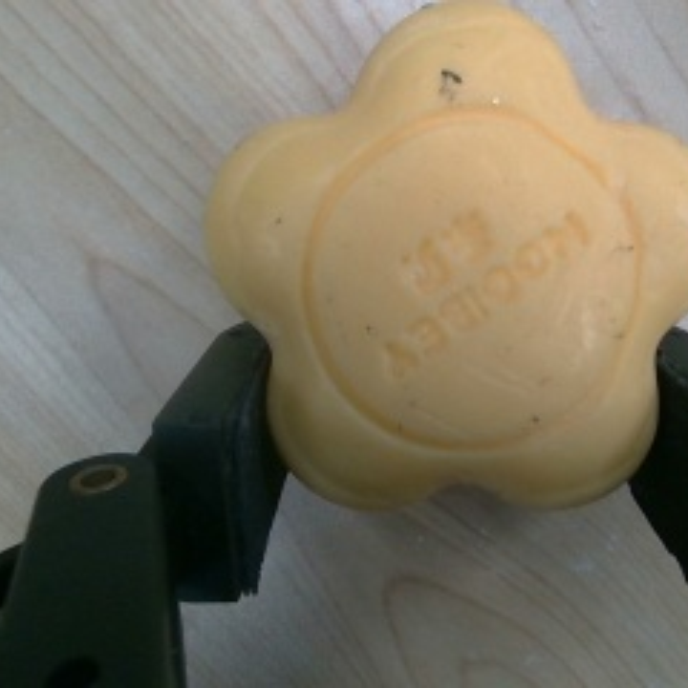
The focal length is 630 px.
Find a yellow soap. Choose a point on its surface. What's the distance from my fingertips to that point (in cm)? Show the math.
Where the fingertips would meet: pixel (463, 379), depth: about 11.2 cm
Yellow soap: pixel (468, 233), depth: about 6.7 cm
Ahead = object depth - fingertip depth = 6.7 - 11.2 = -4.5 cm
Right of the fingertips: about -0.3 cm
Down from the fingertips: about -1.8 cm
Total distance = sqrt(ahead^2 + right^2 + down^2) = sqrt((-4.5)^2 + (-0.3)^2 + (-1.8)^2) = 4.9 cm
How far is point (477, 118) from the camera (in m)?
0.067
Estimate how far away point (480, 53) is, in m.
0.068
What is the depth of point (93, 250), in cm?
10.3
